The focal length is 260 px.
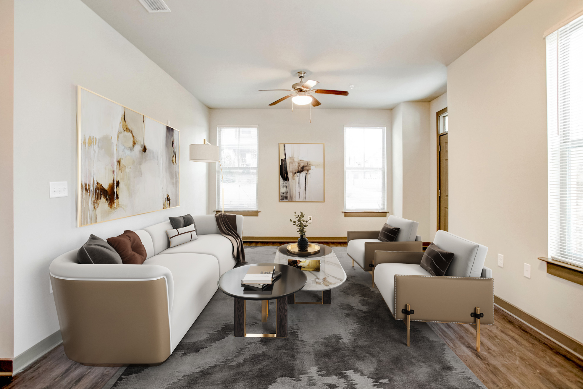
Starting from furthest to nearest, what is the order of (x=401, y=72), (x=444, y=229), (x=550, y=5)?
(x=444, y=229), (x=401, y=72), (x=550, y=5)

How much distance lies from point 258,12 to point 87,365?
10.3ft

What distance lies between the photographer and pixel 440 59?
3.30 meters

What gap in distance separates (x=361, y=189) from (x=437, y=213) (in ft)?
5.04

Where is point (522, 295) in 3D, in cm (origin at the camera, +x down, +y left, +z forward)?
(93, -213, 236)

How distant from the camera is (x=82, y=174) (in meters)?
2.28

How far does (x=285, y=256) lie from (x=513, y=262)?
7.55ft

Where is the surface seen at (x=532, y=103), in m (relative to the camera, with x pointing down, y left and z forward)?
(-0.80, -2.13, 2.25)

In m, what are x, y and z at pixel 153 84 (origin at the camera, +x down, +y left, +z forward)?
(-1.46, 1.84, 3.43)

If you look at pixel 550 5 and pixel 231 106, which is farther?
pixel 231 106

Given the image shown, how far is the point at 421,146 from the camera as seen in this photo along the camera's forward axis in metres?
5.09

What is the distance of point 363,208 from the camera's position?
18.4ft

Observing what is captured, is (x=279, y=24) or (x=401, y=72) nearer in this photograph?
(x=279, y=24)

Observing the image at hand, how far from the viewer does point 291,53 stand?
3132mm

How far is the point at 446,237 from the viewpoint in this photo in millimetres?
2449

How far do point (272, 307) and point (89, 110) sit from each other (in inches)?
101

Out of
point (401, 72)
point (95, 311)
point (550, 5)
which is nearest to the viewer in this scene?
point (95, 311)

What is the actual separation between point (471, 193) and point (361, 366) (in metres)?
2.43

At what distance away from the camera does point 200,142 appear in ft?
16.7

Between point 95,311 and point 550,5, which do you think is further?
point 550,5

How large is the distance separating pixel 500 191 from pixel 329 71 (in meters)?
2.58

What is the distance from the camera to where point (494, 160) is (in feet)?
8.85

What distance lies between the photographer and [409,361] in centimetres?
179
